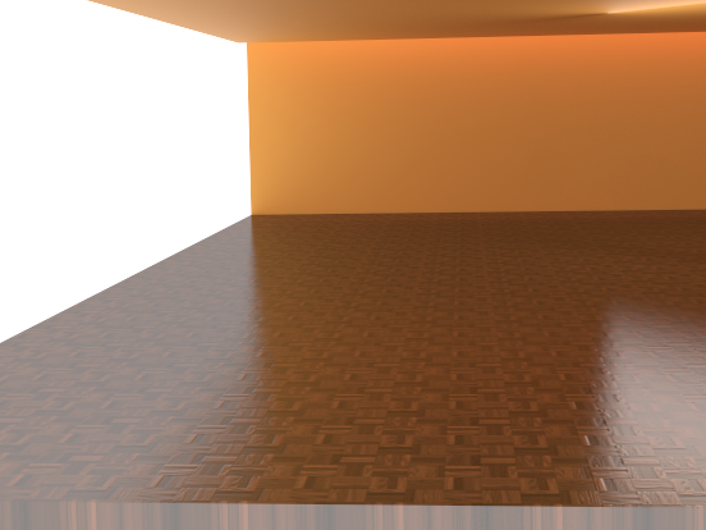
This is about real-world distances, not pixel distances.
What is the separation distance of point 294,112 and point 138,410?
755 cm

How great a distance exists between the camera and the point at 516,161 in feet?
36.8

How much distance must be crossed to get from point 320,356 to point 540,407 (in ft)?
3.95

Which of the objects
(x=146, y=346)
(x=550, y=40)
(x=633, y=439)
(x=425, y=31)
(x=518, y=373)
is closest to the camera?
(x=633, y=439)

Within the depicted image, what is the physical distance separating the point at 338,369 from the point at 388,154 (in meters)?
6.86

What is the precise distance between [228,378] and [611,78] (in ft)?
24.6

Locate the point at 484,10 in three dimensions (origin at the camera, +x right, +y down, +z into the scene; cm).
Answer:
(91, -175, 772)

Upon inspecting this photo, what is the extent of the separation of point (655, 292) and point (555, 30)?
415cm

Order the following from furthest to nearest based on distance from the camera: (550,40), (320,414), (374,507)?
1. (550,40)
2. (320,414)
3. (374,507)

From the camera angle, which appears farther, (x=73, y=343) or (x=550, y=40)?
(x=550, y=40)

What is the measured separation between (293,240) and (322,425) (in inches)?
215

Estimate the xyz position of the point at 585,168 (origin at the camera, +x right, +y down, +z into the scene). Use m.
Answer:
(2.30, -0.96, 11.17)

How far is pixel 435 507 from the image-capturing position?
10.1 ft

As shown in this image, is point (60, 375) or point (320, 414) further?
point (60, 375)

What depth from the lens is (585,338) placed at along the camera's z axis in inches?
203

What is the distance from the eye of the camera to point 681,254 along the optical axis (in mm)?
7901

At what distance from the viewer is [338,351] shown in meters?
5.01

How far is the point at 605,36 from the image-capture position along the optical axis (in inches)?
432

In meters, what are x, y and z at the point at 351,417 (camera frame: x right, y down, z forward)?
(-0.01, 0.52, 3.94)

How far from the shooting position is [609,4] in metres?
7.39

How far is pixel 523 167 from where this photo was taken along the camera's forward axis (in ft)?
36.8

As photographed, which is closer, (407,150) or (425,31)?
(425,31)

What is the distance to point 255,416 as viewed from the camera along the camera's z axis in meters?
3.99
